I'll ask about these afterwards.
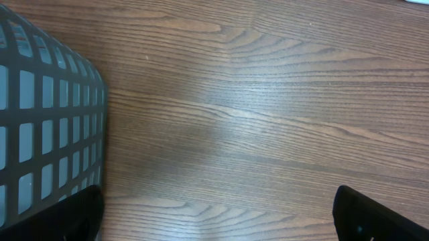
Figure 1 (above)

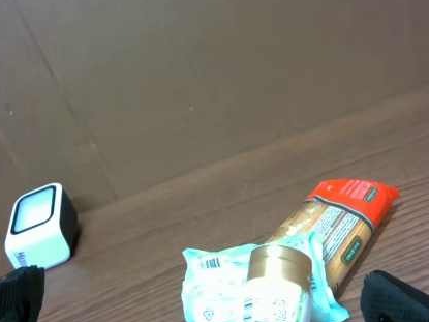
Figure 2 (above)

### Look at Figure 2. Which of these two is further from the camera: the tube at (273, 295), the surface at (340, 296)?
the surface at (340, 296)

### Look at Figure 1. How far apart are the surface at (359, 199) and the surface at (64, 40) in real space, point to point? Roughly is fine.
Somewhere around 40 cm.

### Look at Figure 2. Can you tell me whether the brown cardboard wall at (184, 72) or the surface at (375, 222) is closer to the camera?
The surface at (375, 222) is closer.

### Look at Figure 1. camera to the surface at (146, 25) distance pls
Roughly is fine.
Its depth is about 33 cm.

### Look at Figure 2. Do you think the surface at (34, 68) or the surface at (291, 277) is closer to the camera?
The surface at (291, 277).

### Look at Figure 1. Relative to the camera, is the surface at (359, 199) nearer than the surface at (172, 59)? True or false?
true

